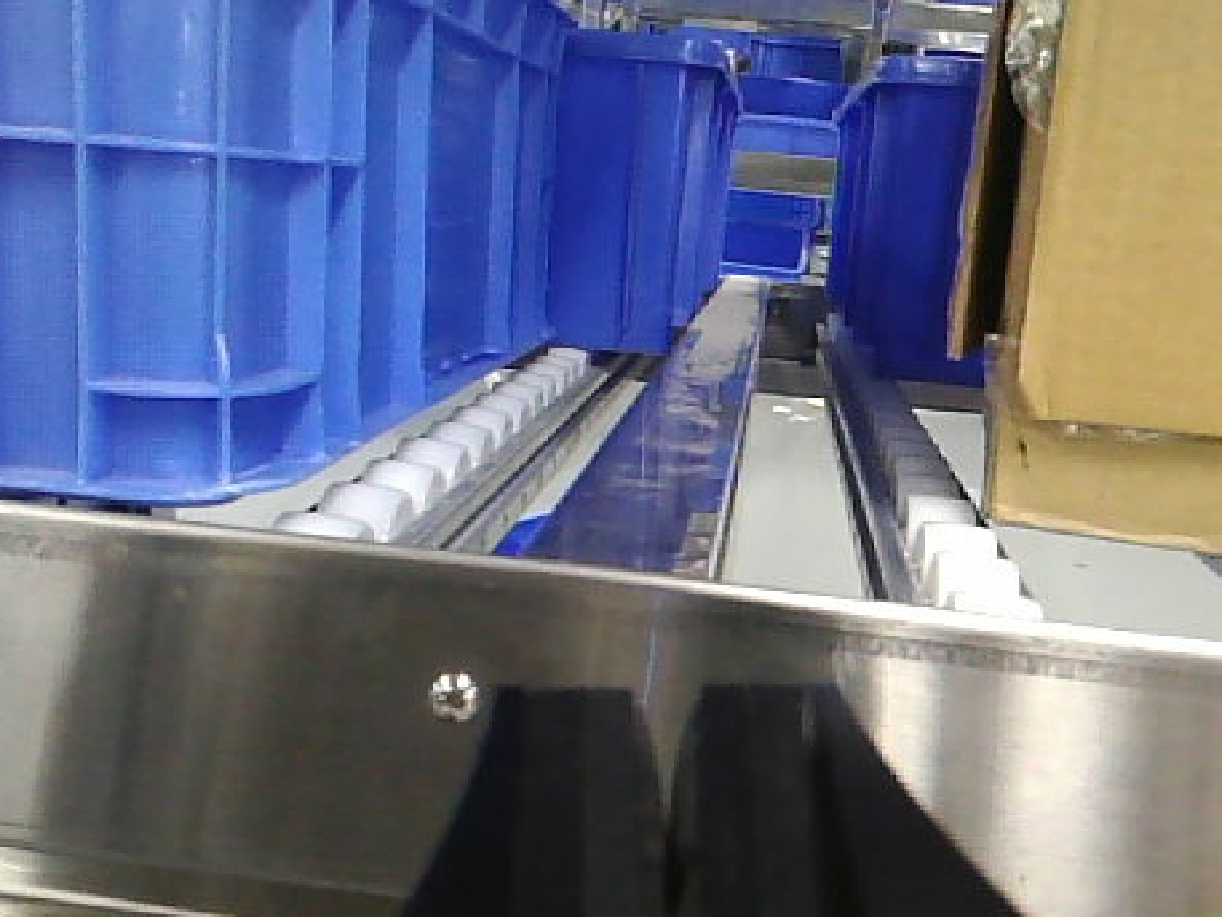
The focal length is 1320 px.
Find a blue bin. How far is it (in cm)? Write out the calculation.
Pixel: (645, 100)
Edge pixels: (633, 348), (653, 36)
Size in the image = √((653 − 633)² + (348 − 36)²) = 313 px
True size ≈ 16.5 cm
Depth = focal length × true size ÷ size in the image = 1320 × 16.5 ÷ 313 = 69.6 cm
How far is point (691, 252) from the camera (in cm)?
79.0
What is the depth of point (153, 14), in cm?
29.5
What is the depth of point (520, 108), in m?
0.594
